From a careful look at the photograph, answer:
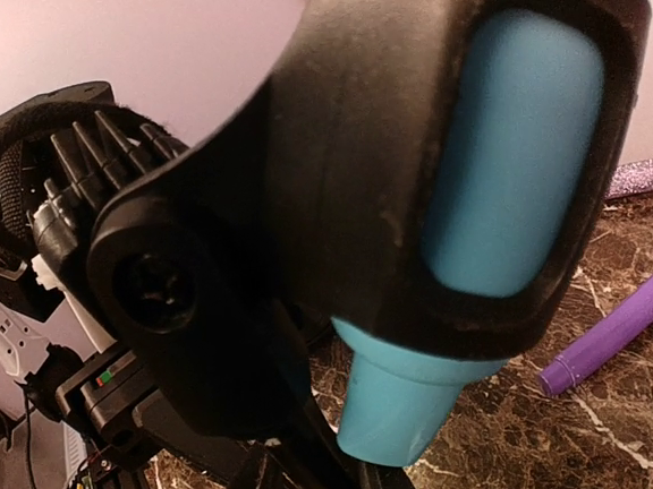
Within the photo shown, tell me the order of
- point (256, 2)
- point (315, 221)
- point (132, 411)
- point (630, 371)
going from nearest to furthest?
point (315, 221)
point (132, 411)
point (630, 371)
point (256, 2)

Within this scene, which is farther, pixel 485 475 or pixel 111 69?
pixel 111 69

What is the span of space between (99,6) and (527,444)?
0.811 m

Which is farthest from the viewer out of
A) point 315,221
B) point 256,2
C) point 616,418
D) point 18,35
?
point 256,2

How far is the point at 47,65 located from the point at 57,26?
2.67 inches

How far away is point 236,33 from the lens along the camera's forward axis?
2.113 feet

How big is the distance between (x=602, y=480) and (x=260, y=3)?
851 mm

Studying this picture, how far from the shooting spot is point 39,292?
176mm

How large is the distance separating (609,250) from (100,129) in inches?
18.24

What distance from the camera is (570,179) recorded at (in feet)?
0.117

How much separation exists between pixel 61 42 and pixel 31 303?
54.2cm

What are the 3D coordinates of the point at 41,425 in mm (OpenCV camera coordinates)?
(-498, 315, 501)

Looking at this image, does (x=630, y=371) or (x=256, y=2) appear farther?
(x=256, y=2)

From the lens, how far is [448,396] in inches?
2.22

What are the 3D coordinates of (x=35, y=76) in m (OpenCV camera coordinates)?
(-0.466, -0.274, 0.464)

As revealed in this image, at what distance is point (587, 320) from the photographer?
0.308 metres

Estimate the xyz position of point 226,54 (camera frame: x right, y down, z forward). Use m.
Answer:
(-0.184, -0.352, 0.645)

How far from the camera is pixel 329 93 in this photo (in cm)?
3.9

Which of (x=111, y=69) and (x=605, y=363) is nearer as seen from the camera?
(x=605, y=363)

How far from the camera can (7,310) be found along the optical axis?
328mm

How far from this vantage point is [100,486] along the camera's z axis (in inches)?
14.19

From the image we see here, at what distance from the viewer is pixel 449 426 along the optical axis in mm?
295

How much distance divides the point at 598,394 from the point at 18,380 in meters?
0.592
